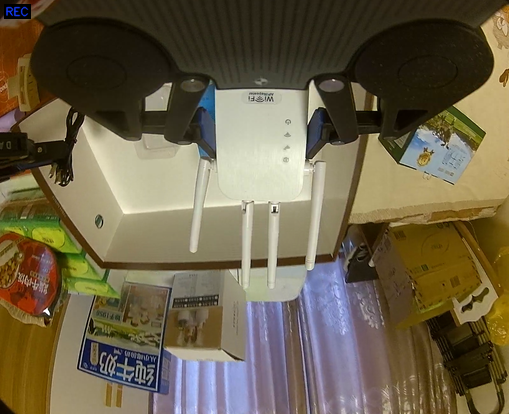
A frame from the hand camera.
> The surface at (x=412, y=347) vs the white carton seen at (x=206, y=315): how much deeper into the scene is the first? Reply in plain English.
Measured from the camera, the surface at (x=412, y=347) sits behind the white carton seen at (x=206, y=315) by 709 millimetres.
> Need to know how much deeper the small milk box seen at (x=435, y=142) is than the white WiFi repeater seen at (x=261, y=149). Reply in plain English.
With the white WiFi repeater seen at (x=261, y=149) set to zero depth, the small milk box seen at (x=435, y=142) sits at 337 millimetres.
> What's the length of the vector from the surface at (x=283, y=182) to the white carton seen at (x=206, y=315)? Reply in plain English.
From the surface at (x=283, y=182) to the white carton seen at (x=206, y=315) it is 383 millimetres.
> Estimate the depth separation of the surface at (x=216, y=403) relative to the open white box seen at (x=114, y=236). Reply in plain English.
The camera's distance to the surface at (x=216, y=403) is greater than its distance to the open white box seen at (x=114, y=236) by 636 millimetres.
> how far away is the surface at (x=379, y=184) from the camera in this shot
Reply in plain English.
The distance between the camera and the surface at (x=379, y=184) comes out to 702 millimetres.
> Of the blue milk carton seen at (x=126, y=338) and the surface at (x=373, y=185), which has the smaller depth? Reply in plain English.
Of the surface at (x=373, y=185) and the blue milk carton seen at (x=126, y=338), the one nearer the lens is the blue milk carton seen at (x=126, y=338).
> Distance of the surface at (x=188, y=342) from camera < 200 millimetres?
no
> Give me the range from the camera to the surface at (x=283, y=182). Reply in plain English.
From the viewpoint of this photo, the surface at (x=283, y=182) is 126 millimetres away.
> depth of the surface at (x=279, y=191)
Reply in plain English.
The range from the camera to the surface at (x=279, y=191) is 129 millimetres.
